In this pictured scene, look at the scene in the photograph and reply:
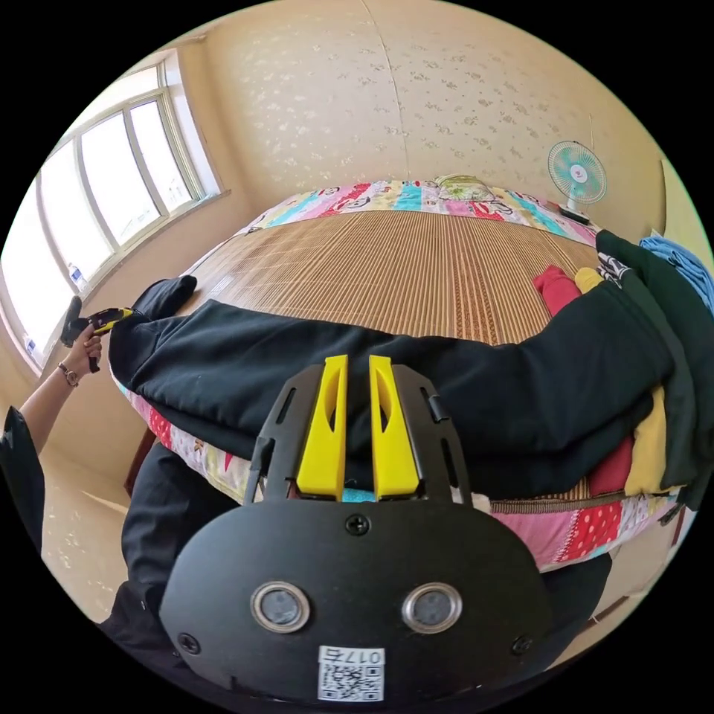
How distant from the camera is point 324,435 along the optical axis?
2.93 inches

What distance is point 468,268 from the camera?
1.246 ft

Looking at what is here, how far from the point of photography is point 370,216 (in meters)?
0.642

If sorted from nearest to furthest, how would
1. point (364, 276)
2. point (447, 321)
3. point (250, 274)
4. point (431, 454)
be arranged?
point (431, 454) → point (447, 321) → point (364, 276) → point (250, 274)

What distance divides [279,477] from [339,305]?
33.0 centimetres

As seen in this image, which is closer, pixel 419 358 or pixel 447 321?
pixel 419 358

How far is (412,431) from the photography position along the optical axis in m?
0.075

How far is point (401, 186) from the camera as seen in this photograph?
96.8 cm

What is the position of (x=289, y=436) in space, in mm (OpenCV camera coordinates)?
(-24, 27, 73)

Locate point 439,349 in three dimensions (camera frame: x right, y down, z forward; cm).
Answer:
(9.7, -1.5, 22.5)

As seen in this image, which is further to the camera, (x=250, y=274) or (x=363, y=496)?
(x=250, y=274)

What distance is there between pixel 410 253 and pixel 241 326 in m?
0.397

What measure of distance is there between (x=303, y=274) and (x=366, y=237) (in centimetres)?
22.8

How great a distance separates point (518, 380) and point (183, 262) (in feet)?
5.608

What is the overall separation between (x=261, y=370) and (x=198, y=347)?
146 mm

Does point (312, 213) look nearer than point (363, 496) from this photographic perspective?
No

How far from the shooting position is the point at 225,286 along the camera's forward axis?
1.707 feet

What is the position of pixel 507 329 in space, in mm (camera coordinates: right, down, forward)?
(236, -52, 269)

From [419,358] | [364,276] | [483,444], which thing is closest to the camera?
[483,444]

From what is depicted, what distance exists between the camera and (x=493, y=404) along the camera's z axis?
0.560 feet

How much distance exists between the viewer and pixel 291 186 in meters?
1.246

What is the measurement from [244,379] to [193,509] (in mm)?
244

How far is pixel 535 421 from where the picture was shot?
14.3 cm
